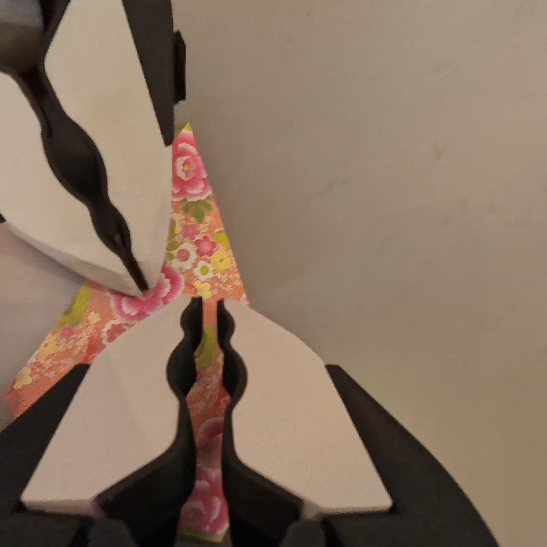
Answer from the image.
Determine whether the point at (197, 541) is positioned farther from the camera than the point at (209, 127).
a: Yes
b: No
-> b
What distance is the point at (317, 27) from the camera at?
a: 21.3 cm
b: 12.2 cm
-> a
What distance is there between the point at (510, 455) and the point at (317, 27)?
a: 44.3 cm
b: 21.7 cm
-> b
